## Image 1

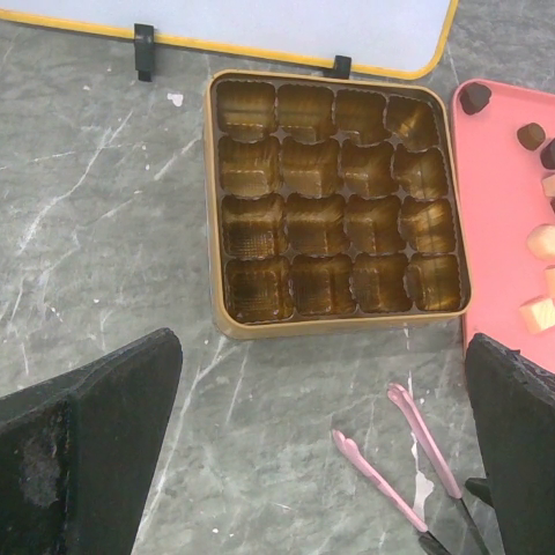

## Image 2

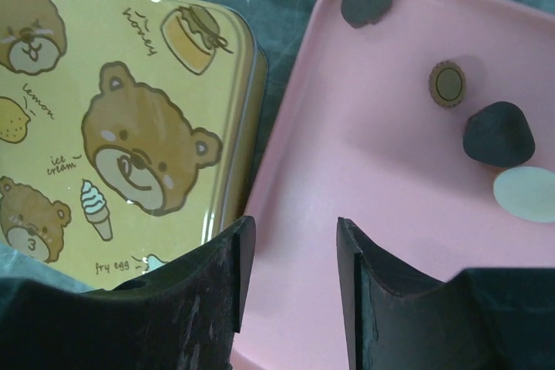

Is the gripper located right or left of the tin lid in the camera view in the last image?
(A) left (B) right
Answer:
A
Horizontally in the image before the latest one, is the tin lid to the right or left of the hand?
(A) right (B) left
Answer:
A
